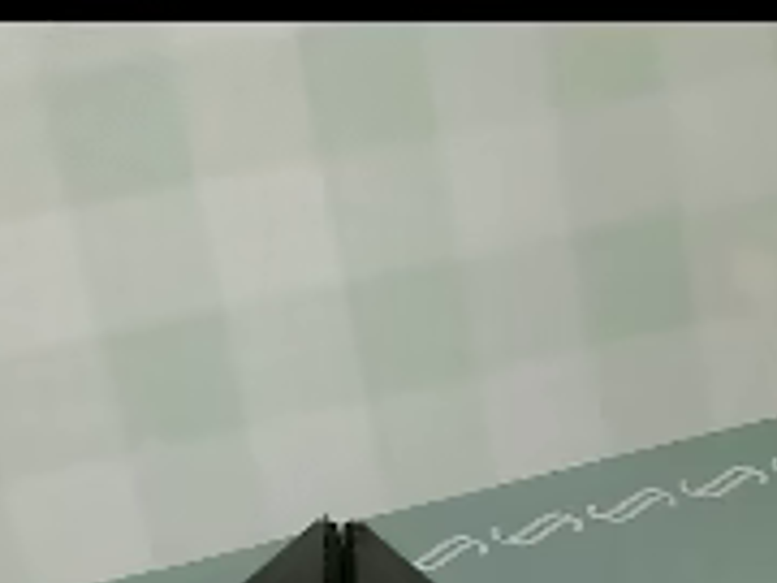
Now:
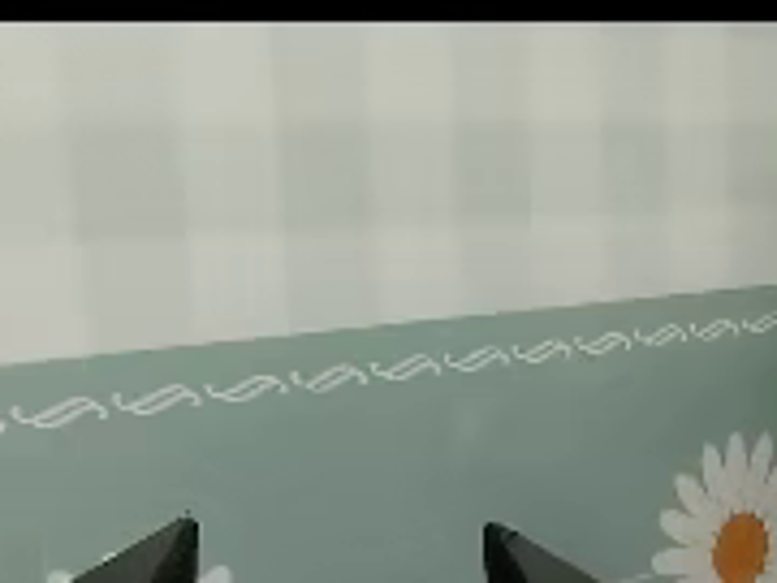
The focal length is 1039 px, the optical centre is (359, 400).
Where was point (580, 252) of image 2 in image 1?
[767, 356]
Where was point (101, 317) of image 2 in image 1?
[168, 530]
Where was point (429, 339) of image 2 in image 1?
[564, 493]
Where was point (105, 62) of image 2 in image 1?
[136, 260]
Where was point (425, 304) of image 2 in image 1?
[554, 454]
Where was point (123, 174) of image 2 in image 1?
[172, 377]
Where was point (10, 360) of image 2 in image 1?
out of view
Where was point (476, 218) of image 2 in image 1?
[615, 341]
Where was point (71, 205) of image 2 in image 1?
[119, 420]
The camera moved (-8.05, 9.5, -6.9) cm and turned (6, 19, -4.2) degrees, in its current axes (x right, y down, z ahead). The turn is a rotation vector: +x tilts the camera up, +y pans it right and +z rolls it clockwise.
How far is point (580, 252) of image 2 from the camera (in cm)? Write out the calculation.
Match in image 1: (767, 356)
Lens distortion: small
Without the rotation = (767, 356) rotated by (-6, -19, 4.2) degrees = (402, 481)
Shift in y = 481 − 252 = 229 px
Pixels from centre = 481 − 400 = 81 px
Depth = (focal length × move down − pixels from centre × move ahead) ÷ shift = (1039 × 9.5 − 81 × (-6.9)) ÷ 229 = (9870.5 − (-558.9)) ÷ 229 = 10429.4 ÷ 229 = 45.5 cm
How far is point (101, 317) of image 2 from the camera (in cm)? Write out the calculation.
Match in image 1: (168, 530)
Lens distortion: small
Without the rotation = (168, 530) rotated by (-6, -19, 4.2) degrees = (-251, 638)
Shift in x = -251 − 101 = -352 px
Pixels from centre = -251 − 359 = -610 px
Depth = (focal length × move right − pixels from centre × move ahead) ÷ shift = (1039 × (-8.05) − (-610) × (-6.9)) ÷ (-352) = (-8363.95 − 4209) ÷ (-352) = -12572.95 ÷ (-352) = 35.7 cm
